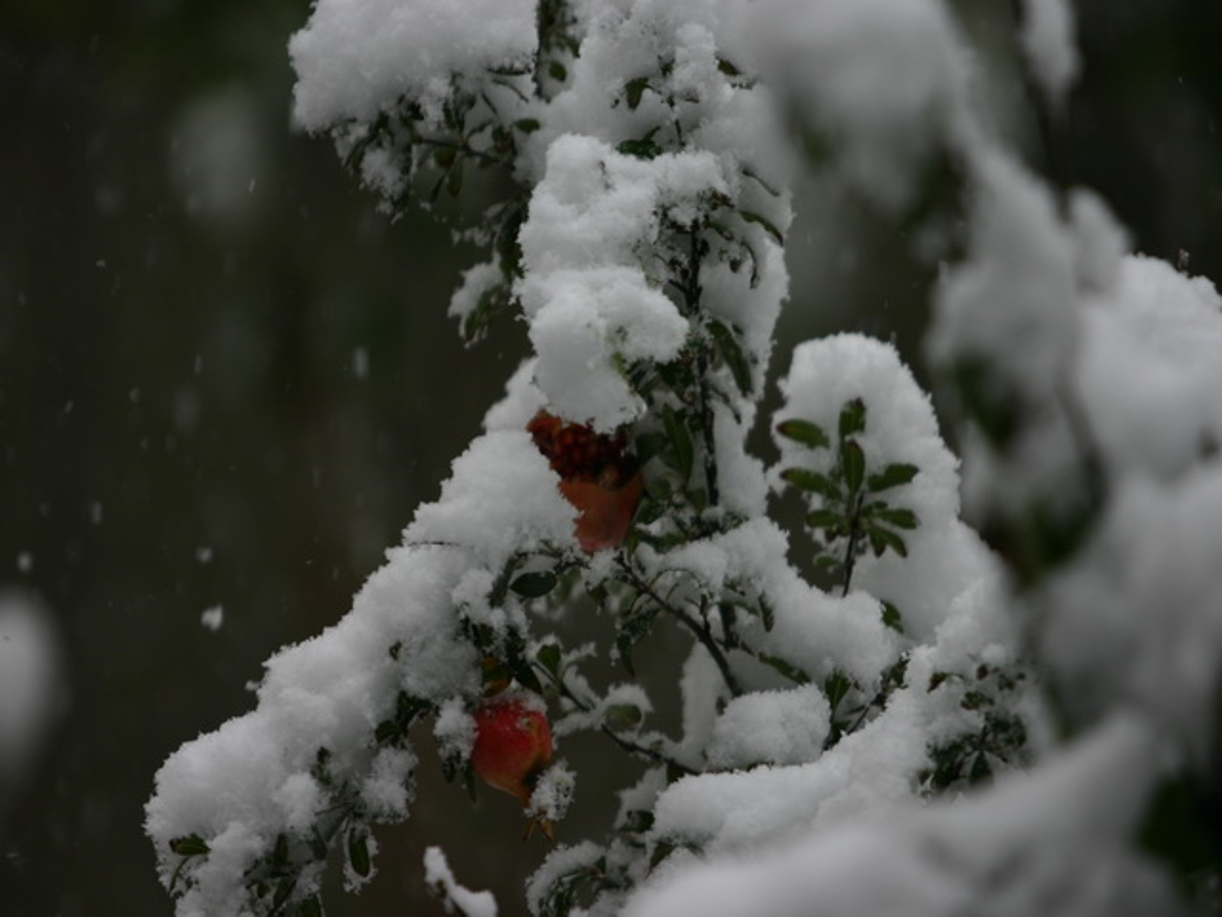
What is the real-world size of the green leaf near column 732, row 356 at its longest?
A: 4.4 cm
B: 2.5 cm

A

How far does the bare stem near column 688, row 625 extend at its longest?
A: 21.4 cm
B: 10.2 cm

B

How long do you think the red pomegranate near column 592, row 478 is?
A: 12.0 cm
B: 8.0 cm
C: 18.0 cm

B

